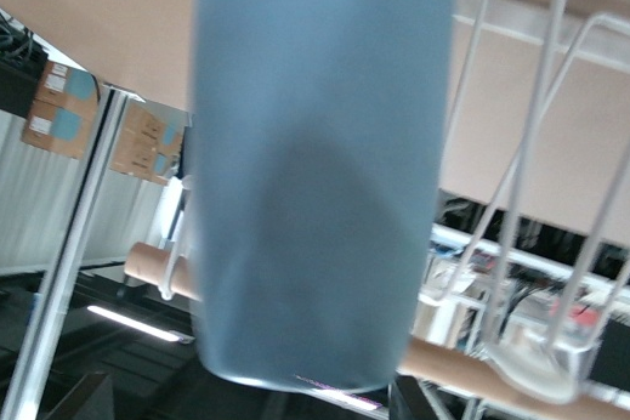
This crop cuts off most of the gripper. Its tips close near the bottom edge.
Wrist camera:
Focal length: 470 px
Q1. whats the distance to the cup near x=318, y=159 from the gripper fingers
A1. 9.7 cm

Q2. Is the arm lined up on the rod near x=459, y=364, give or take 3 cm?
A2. no

